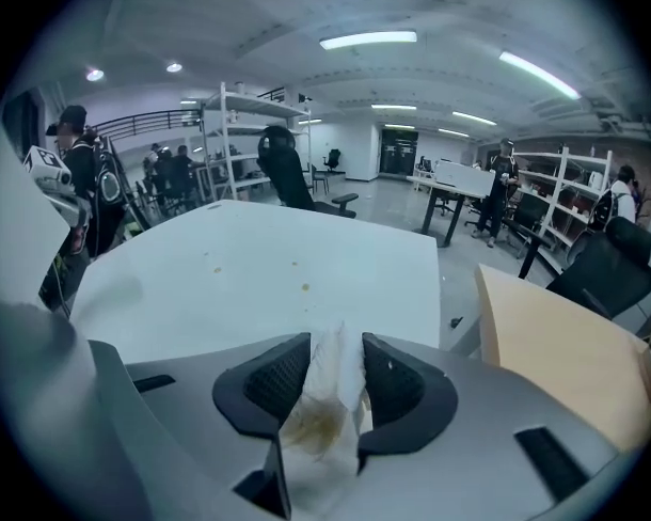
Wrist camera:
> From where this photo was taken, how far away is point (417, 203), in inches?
Estimated at 139.9in.
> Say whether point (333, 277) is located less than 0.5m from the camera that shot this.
Yes
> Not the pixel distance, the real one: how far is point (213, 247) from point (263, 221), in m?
That's roughly 0.138m.
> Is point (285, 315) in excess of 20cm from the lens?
No
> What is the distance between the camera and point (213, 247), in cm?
Looks like 28.0cm.
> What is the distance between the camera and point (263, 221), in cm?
Depth: 38.1cm.
